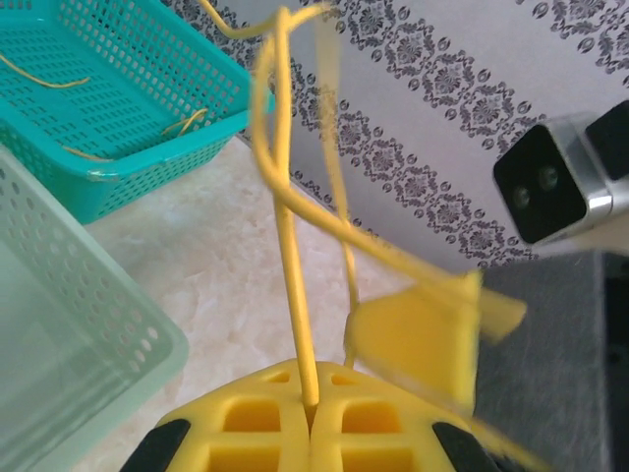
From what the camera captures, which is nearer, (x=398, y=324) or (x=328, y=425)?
(x=328, y=425)

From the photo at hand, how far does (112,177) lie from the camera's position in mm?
248

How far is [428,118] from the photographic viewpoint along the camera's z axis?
494 mm

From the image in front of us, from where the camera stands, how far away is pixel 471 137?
483 millimetres

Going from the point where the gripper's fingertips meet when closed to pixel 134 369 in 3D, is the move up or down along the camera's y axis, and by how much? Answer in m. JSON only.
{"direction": "down", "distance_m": 0.054}

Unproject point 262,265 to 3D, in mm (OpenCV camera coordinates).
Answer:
(-47, 28, 407)

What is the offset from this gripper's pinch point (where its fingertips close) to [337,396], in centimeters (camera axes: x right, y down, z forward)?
(0.5, -0.4, -2.1)

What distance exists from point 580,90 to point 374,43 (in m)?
0.237

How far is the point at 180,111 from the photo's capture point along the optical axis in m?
0.468

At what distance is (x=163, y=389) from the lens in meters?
0.282

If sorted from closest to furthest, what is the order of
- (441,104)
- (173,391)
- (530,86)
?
1. (173,391)
2. (530,86)
3. (441,104)

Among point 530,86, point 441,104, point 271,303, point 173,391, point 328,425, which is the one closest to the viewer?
point 328,425

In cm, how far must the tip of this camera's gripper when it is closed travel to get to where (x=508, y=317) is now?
5.1

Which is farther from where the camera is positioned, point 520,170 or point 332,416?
point 520,170

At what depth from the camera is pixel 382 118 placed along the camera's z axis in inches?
20.41

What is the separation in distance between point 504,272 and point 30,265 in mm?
311

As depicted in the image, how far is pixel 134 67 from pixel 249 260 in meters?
0.285

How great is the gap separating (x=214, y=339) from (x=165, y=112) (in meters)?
0.298

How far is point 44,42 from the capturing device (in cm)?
45.3

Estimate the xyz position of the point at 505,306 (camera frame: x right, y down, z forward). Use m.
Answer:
(0.049, 0.017, 0.096)

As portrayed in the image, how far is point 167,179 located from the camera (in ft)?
1.288

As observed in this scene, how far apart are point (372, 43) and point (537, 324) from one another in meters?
0.469

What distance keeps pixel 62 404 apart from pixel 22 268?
0.350 ft

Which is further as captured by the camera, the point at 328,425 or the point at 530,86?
the point at 530,86

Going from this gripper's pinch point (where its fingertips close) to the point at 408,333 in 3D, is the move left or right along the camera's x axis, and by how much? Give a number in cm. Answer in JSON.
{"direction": "right", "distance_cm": 2.6}

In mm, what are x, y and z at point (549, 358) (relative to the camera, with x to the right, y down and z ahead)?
(58, 28, 91)

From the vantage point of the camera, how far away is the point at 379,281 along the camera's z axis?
48.7 centimetres
